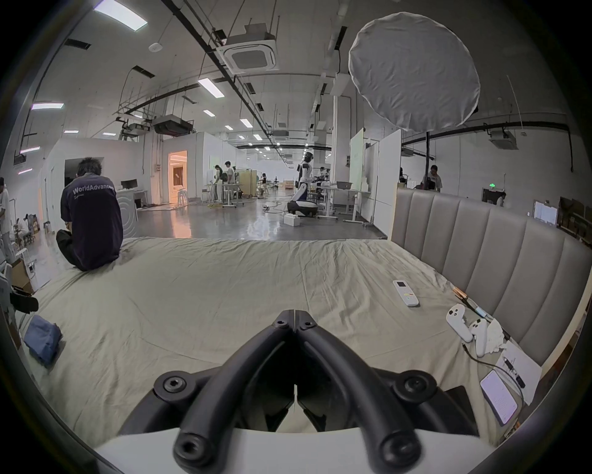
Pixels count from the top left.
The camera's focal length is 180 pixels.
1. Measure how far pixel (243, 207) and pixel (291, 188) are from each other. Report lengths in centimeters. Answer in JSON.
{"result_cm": 228.3}
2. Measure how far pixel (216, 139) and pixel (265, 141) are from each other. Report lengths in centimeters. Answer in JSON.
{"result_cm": 219.1}
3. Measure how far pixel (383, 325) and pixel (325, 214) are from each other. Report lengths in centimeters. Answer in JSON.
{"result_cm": 407.6}
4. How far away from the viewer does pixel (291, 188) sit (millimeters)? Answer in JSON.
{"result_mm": 6787}
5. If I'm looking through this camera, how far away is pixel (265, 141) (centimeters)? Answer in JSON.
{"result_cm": 691.0}
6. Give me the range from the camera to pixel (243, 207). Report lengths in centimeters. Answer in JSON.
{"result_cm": 535.9}
